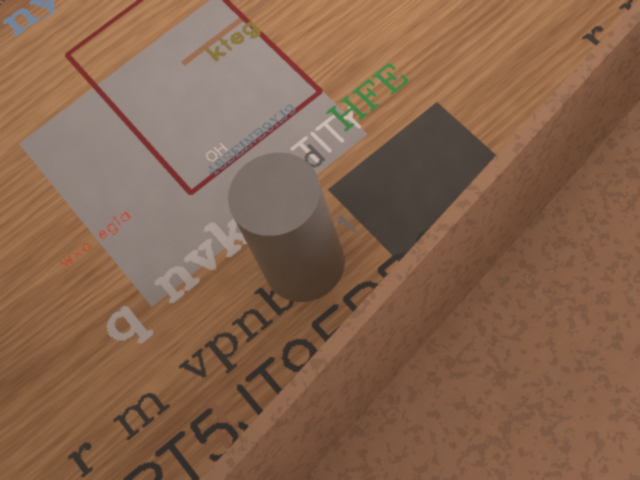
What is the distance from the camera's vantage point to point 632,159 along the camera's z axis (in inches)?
18.38

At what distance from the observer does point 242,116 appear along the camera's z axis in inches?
20.31

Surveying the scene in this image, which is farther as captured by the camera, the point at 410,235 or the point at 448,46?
the point at 448,46

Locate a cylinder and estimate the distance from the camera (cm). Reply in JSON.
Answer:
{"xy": [287, 226], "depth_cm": 41.0}

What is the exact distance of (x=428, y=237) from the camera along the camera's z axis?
15.24 inches

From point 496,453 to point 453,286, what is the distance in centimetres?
6.8

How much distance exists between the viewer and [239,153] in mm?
507

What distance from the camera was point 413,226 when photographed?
476mm

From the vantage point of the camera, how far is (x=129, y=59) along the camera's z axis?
21.33 inches

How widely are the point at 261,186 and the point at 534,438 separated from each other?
0.15 m

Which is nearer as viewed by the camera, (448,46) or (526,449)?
(526,449)

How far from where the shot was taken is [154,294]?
0.48 meters

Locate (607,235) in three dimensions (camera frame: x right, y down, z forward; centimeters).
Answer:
(12.1, -0.2, 45.3)

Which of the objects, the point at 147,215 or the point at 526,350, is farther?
the point at 147,215

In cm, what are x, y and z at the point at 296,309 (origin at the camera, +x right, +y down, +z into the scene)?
(-1.0, 3.0, 46.8)

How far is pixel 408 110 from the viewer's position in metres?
0.50

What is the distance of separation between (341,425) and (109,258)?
142 mm

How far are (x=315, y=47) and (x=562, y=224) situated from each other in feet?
0.50
